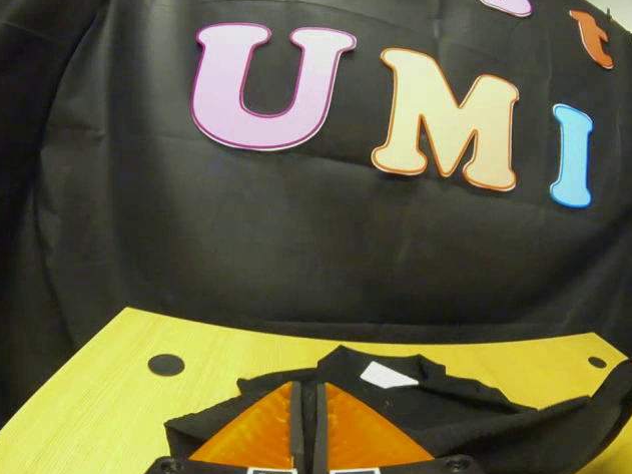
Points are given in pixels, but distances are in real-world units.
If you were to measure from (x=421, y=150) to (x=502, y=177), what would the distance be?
193 mm

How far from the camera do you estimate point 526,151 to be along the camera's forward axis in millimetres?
552

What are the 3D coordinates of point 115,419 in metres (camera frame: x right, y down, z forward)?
(-0.214, 0.224, 0.234)

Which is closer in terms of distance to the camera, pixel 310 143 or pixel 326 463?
pixel 326 463

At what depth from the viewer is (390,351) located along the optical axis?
0.49 meters

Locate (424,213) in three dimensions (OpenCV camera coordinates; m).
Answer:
(0.198, -0.047, 0.554)

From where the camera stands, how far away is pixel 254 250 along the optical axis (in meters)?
0.55

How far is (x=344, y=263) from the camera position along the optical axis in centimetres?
56.7

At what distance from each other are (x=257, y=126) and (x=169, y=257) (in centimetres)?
31.6

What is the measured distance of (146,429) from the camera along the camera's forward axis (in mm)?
236

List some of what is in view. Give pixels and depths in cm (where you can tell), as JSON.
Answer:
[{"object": "black garment", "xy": [474, 429]}, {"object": "small white tag", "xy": [388, 376], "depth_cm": 40.2}, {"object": "yellow wooden desk", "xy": [104, 429], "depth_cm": 21.4}]

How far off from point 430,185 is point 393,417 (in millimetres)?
436

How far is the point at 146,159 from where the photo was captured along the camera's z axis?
51.3 centimetres

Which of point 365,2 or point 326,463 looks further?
point 365,2

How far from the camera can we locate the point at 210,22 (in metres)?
0.47

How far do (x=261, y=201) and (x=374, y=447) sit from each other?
490mm

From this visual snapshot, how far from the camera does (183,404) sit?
11.44 inches

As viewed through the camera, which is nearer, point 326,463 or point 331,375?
point 326,463
